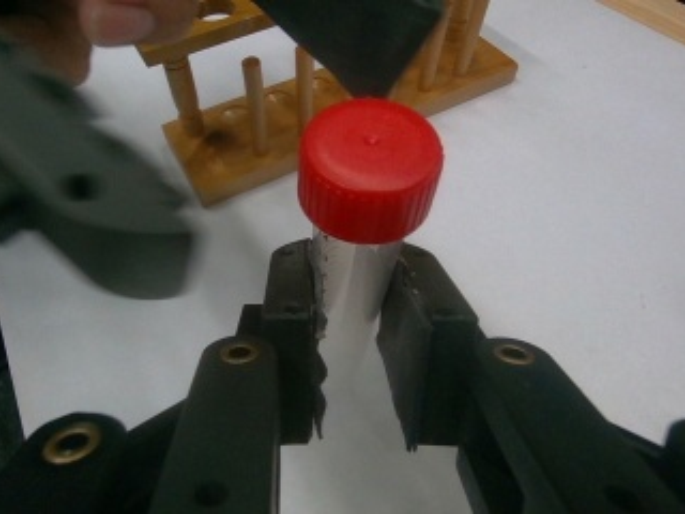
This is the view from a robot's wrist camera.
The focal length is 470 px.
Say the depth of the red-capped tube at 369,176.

5.2 cm

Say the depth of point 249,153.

27.7 cm

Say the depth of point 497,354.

7.1 cm

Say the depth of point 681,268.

25.6 cm

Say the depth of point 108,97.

32.8 cm

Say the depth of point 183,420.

5.4 cm

